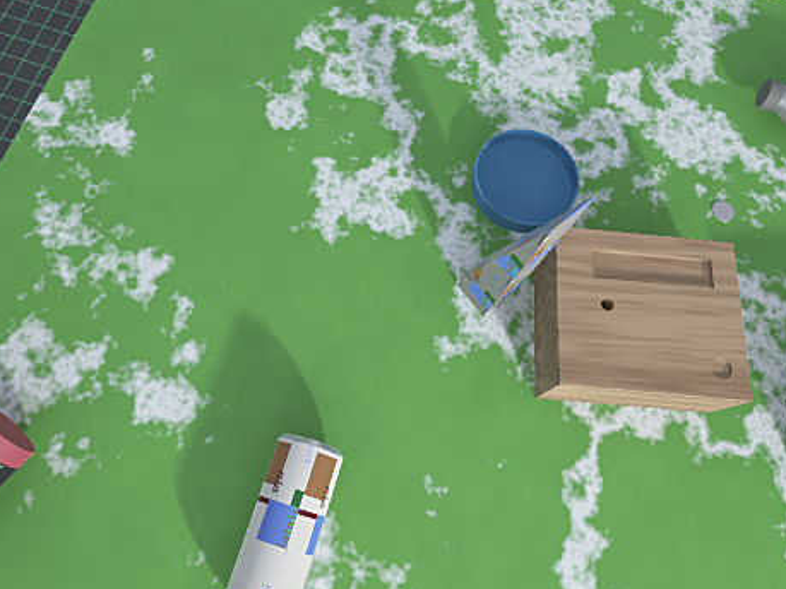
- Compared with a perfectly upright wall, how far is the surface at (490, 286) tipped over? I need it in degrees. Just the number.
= 0
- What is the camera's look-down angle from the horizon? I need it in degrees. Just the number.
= 73
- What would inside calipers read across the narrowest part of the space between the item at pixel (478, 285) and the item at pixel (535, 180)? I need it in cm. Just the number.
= 3
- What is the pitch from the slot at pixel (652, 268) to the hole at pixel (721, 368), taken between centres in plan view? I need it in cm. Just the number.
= 9
